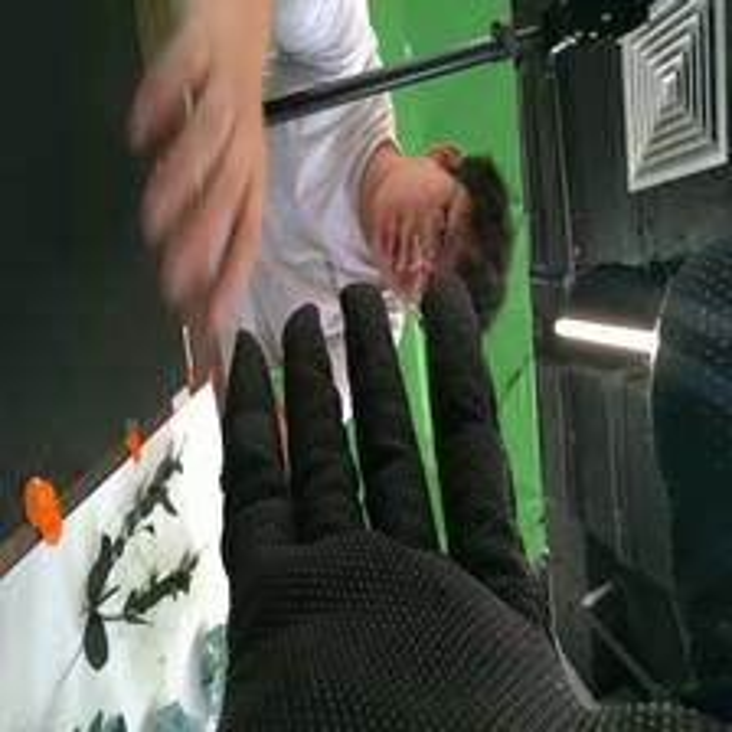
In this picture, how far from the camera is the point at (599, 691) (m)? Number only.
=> 2.36
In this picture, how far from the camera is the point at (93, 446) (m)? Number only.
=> 0.21
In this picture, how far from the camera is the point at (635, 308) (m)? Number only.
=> 1.79
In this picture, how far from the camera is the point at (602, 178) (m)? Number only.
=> 1.90
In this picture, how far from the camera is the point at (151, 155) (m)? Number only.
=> 0.34
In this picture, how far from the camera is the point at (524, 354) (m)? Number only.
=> 1.39
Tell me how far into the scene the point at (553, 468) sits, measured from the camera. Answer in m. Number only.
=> 2.38
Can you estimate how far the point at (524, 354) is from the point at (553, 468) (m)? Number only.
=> 1.23
